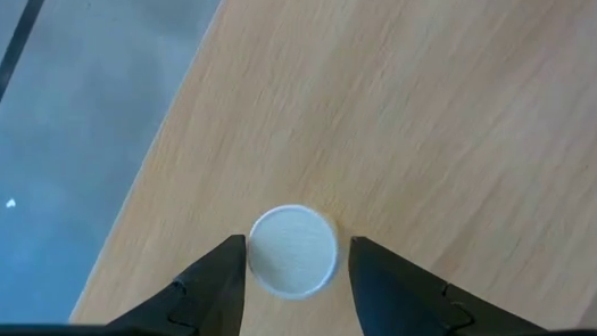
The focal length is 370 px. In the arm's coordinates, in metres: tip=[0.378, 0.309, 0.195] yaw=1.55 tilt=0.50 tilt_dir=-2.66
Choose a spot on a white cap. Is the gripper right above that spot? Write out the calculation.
White cap: pixel (295, 248)
Going straight down, the gripper lands at: (304, 254)
Error right in the picture ≈ 0.000 m
Error up in the picture ≈ 0.002 m
Picture right, in the arm's axes = (cos(yaw), sin(yaw)) = (cos(1.55), sin(1.55)) = (0.021, 1.000)
Picture up, in the arm's axes = (-sin(yaw), cos(yaw)) = (-1.000, 0.021)
Move = error right × picture right + error up × picture up = 0.000 × (0.021, 1.000) + 0.002 × (-1.000, 0.021) = (-0.002, 0.000) m
Goal = tip + move = (0.378, 0.309) + (-0.002, 0.000) = (0.376, 0.309) m
Distance to move = √((-0.002)² + 0.000²) = 0.002 m
Lined up (within 0.02 m)? 0.002 < 0.02, so yes
